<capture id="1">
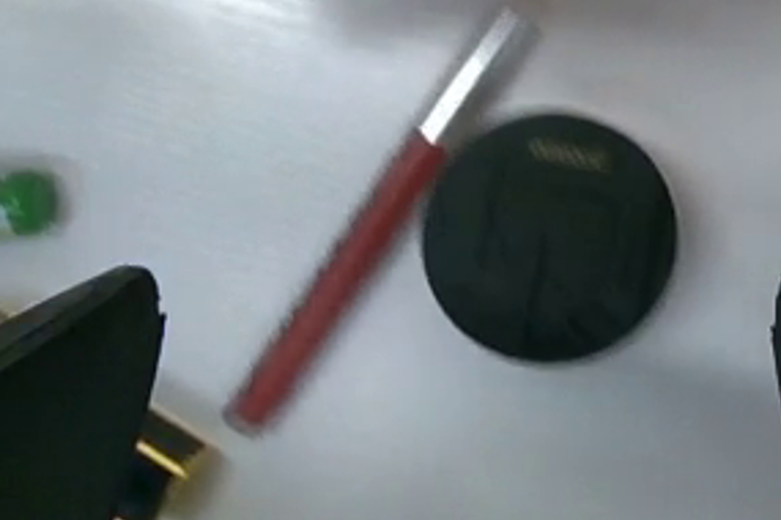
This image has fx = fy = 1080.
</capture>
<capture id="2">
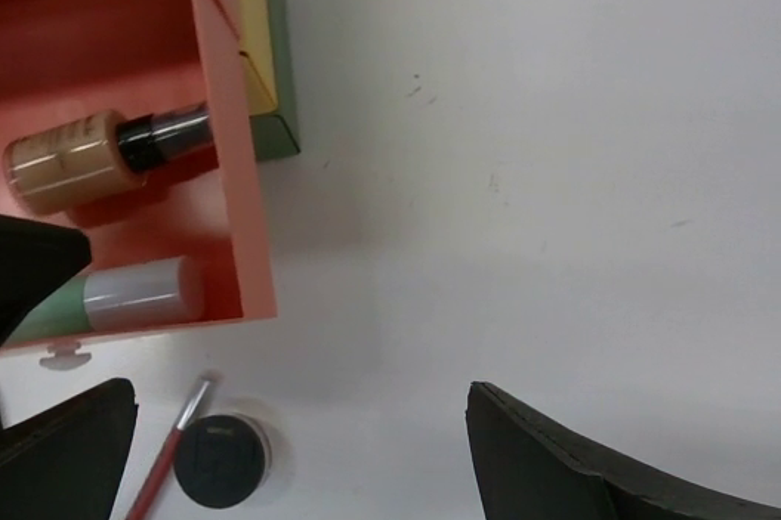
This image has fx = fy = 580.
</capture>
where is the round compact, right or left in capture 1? right
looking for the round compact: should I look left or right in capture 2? left
